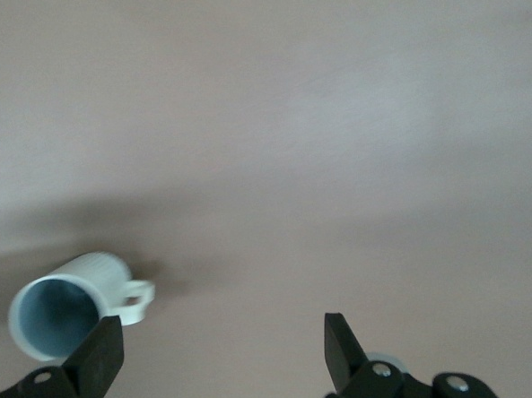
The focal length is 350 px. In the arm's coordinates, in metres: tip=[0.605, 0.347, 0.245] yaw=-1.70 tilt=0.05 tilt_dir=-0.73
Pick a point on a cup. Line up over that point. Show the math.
Cup: at (66, 306)
Where the gripper would land: (230, 230)
Gap right in the picture ≈ -0.176 m
Gap up in the picture ≈ -0.073 m
Picture right, in the arm's axes = (cos(yaw), sin(yaw)) = (cos(-1.70), sin(-1.70)) = (-0.129, -0.992)
Picture up, in the arm's axes = (-sin(yaw), cos(yaw)) = (0.992, -0.129)
Move = gap right × picture right + gap up × picture up = -0.176 × (-0.129, -0.992) + (-0.073) × (0.992, -0.129) = (-0.050, 0.184) m
Target = tip + move = (0.605, 0.347) + (-0.050, 0.184) = (0.555, 0.531) m
Distance to move = √((-0.050)² + 0.184²) = 0.191 m
Lined up before the move (within 0.02 m)? 0.191 ≥ 0.02, so no
